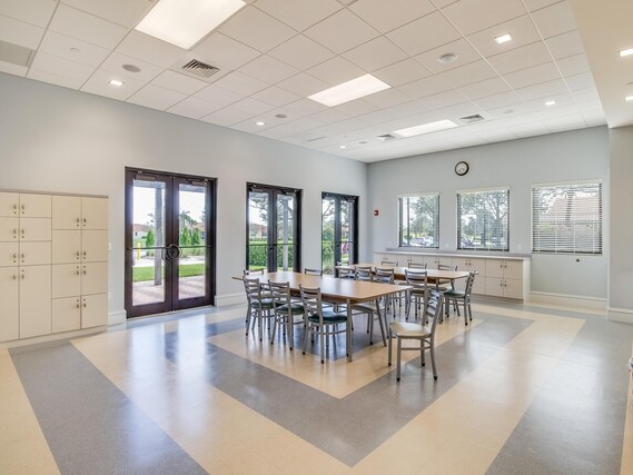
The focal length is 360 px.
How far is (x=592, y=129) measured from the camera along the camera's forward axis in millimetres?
6807

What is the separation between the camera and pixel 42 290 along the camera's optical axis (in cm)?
470

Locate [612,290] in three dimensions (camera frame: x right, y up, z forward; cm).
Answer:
(481, -87, 579)

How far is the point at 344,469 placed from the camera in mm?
2204

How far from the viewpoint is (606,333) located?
5058 millimetres

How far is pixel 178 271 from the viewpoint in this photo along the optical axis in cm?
652

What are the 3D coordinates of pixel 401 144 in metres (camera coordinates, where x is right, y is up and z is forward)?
(1.94, 2.14, 8.20)

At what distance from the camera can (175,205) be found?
6.45 meters

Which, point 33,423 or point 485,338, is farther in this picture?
point 485,338

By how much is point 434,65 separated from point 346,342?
351 centimetres

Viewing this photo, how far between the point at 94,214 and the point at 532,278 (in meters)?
8.18

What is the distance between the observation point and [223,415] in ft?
9.41

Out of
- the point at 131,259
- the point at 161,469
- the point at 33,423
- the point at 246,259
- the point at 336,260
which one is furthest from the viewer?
the point at 336,260

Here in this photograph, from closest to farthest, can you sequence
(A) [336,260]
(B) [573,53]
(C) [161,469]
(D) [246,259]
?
(C) [161,469]
(B) [573,53]
(D) [246,259]
(A) [336,260]

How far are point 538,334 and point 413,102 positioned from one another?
152 inches

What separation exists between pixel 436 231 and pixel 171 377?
288 inches

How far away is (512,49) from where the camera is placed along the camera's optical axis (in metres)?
3.90

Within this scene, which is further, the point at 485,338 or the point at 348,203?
the point at 348,203

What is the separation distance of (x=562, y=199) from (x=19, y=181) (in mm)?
9300

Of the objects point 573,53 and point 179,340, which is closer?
point 573,53

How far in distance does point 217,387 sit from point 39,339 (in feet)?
9.90

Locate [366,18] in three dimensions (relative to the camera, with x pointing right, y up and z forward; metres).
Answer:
(0.47, 2.07, 3.38)

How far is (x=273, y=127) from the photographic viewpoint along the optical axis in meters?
7.02
